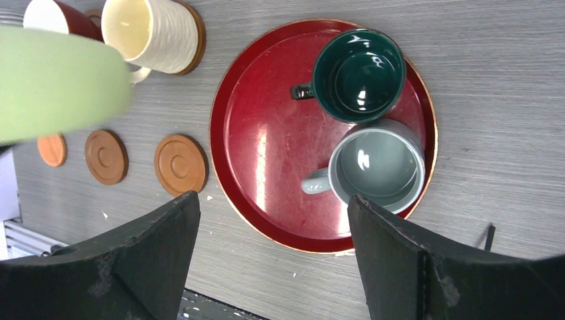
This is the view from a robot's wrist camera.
Query: Robot, is the red tray @ x=275, y=136 under 20 centimetres from your finger tips?
A. No
B. Yes
Result: A. No
Query: What's the spacing between the jaw tips and the plain grey cup @ x=375, y=169?
A. 45.4 centimetres
B. 13.2 centimetres
C. 24.5 centimetres
D. 84.0 centimetres
Result: C. 24.5 centimetres
Query: What side-to-side motion aligns the claw with the pale green cup @ x=65, y=87?
A. 15.6 centimetres to the left
B. 15.6 centimetres to the right
Result: A. 15.6 centimetres to the left
